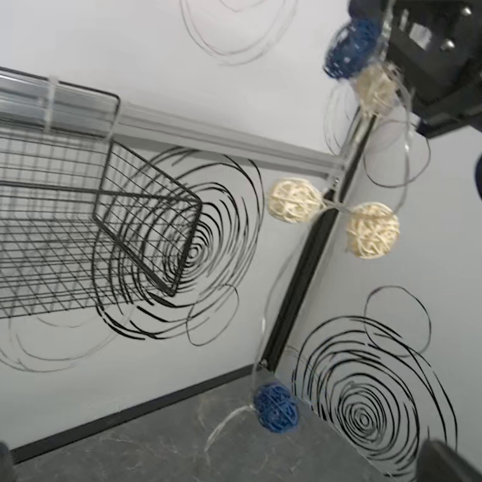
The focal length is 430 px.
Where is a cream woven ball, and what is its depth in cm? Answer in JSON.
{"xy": [372, 229], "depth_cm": 25.8}
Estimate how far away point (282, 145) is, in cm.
67.3
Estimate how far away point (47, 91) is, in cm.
38.2
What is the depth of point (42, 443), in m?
0.575
